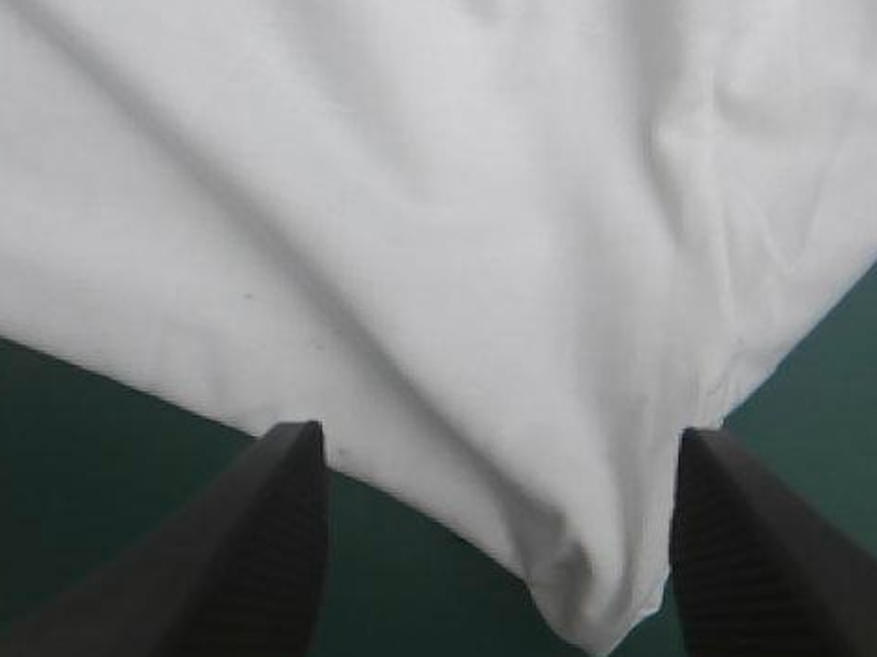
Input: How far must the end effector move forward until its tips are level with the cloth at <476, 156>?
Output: 126 mm
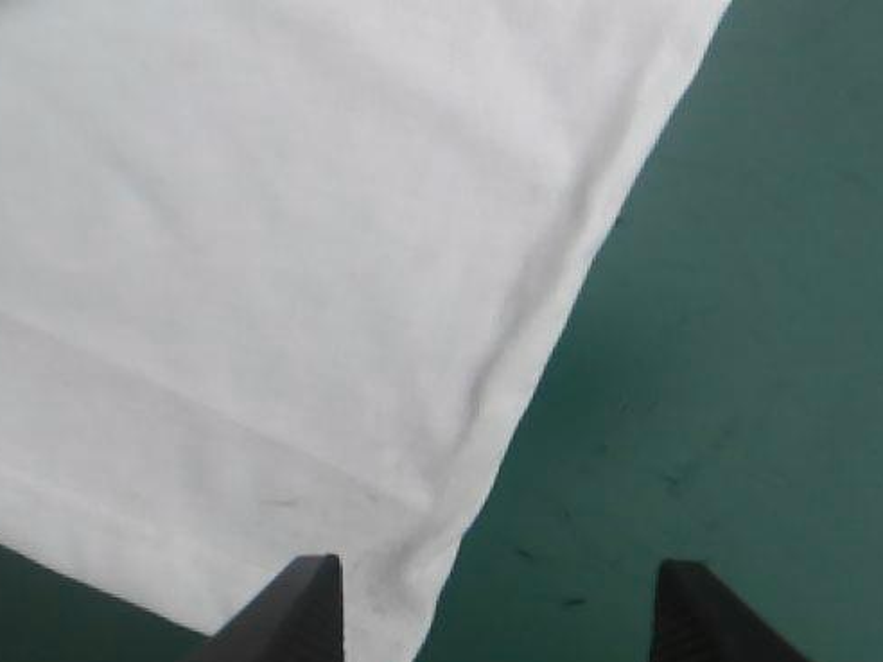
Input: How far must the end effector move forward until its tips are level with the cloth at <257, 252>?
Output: 105 mm
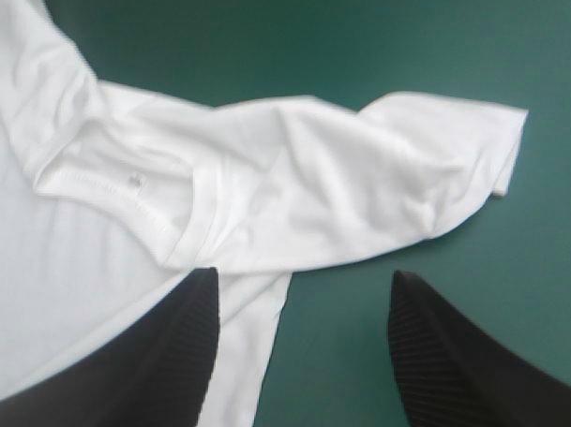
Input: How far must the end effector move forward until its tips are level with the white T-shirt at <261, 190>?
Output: 228 mm
